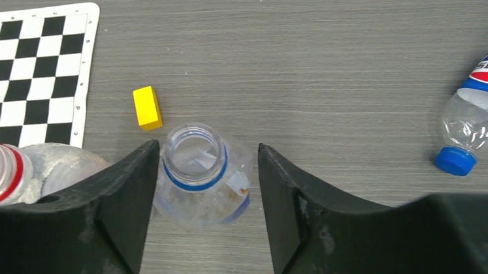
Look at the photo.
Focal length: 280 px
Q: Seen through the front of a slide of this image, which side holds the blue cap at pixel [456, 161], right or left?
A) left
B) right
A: B
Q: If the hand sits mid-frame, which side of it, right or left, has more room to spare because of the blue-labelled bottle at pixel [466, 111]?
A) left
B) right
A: A
